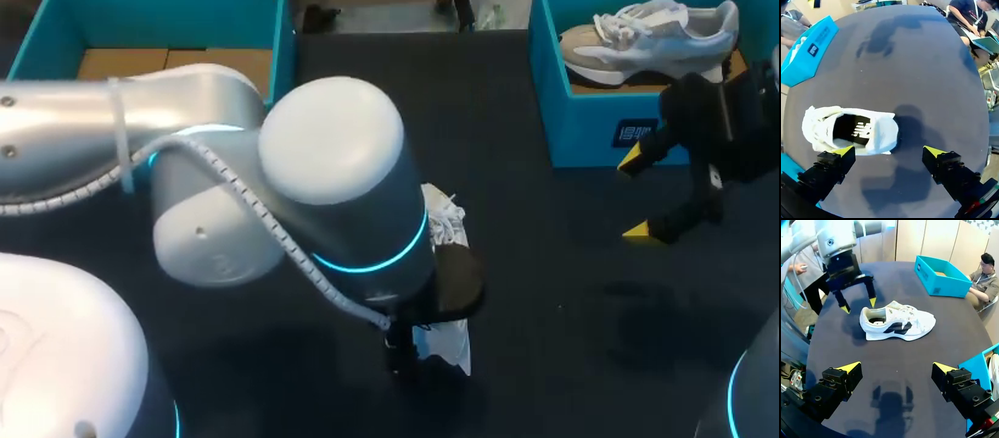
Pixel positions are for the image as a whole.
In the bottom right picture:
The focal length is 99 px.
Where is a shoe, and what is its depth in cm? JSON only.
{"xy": [897, 322], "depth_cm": 32.0}
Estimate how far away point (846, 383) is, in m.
0.072
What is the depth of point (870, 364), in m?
0.319
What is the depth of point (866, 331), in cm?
34.0
